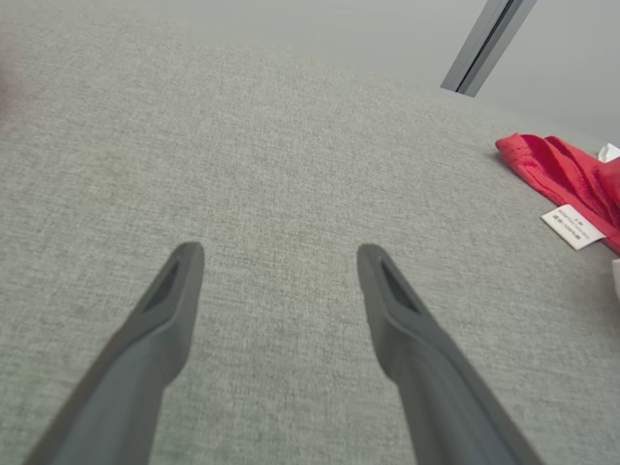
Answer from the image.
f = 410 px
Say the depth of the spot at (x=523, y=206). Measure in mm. Looks like 244 mm.
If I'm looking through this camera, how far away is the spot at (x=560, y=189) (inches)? The camera is 10.4 in from the spot at (x=560, y=189).
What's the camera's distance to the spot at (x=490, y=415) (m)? Somewhere near 0.064 m.
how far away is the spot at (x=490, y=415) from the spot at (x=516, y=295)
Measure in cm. Somewhere around 14.0 cm.
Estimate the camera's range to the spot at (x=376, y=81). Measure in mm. It's 332 mm away.
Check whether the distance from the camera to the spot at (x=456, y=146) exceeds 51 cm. Nope
